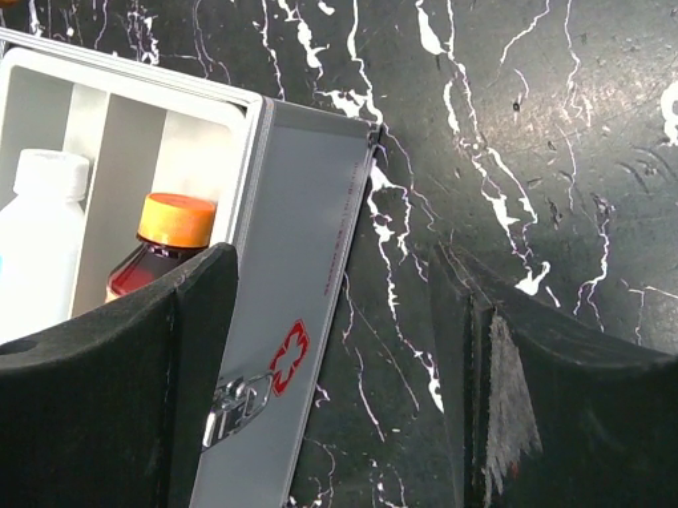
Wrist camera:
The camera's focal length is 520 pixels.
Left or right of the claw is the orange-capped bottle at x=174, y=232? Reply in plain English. From what I can see, left.
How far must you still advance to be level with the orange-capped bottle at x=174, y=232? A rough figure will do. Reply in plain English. About 0.04 metres along the axis.
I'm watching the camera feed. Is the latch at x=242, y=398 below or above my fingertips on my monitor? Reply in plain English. The latch at x=242, y=398 appears below the fingertips in the 2D image.
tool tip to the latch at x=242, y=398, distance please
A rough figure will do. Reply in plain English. Close to 0.12 metres.
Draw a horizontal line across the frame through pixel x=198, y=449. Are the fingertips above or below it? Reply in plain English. The fingertips appear above pixel x=198, y=449 in the frame.
